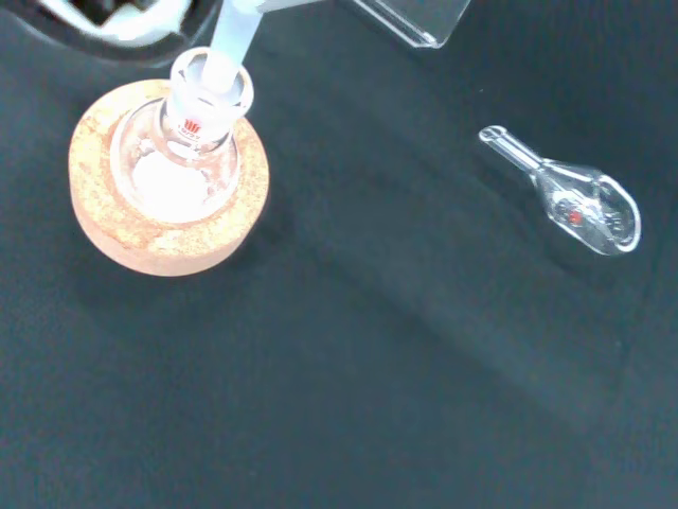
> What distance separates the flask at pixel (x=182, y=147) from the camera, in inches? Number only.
9.0
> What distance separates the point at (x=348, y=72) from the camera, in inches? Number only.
13.5
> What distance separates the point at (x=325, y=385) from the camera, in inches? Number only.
11.5
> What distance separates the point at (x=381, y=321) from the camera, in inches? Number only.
12.2
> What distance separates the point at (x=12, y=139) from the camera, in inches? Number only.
10.7
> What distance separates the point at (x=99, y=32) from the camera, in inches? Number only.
11.7
